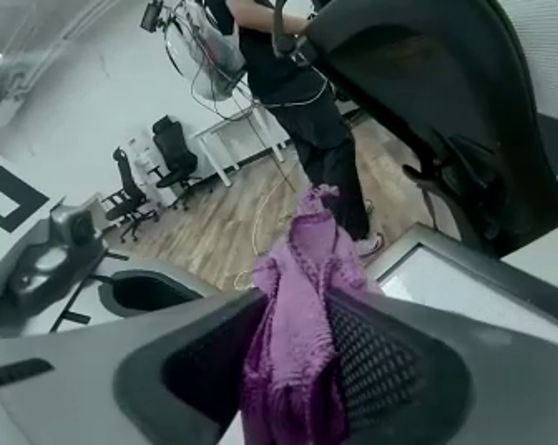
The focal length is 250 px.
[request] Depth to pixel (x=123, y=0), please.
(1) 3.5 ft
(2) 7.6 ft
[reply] (2) 7.6 ft
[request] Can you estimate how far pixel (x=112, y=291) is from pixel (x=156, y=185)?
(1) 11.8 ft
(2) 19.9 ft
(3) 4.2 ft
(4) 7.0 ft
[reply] (1) 11.8 ft
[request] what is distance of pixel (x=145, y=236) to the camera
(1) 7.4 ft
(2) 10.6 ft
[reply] (2) 10.6 ft
